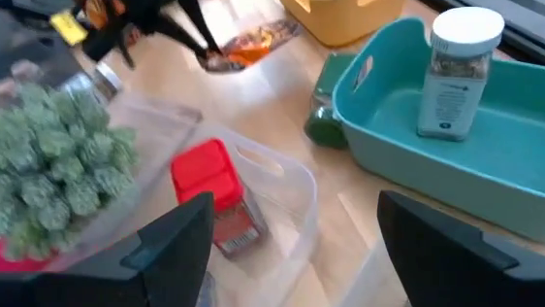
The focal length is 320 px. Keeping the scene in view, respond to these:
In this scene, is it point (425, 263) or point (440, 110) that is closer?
point (425, 263)

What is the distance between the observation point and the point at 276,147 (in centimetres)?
35.1

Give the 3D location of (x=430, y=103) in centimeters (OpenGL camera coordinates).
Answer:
(13.7, 4.3, -27.3)

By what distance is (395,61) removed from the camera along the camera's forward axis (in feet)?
1.054

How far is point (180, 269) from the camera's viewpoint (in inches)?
2.91

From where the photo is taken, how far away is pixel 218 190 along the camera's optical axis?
230 mm

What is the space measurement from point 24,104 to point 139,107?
0.192m

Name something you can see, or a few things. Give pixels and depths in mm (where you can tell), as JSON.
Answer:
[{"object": "clear tray", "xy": [288, 184]}, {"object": "white-capped jar", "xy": [455, 73], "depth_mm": 242}]

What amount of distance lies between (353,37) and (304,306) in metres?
0.325

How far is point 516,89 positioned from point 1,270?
547 millimetres

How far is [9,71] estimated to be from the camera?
522 mm

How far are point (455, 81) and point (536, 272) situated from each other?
228 mm

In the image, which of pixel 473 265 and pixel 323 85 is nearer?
pixel 473 265

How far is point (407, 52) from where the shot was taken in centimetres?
31.7

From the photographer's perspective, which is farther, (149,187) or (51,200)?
(149,187)

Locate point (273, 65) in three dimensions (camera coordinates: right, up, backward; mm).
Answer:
(2, 122, -434)

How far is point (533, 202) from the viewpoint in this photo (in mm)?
190

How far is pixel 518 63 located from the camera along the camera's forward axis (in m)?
0.270
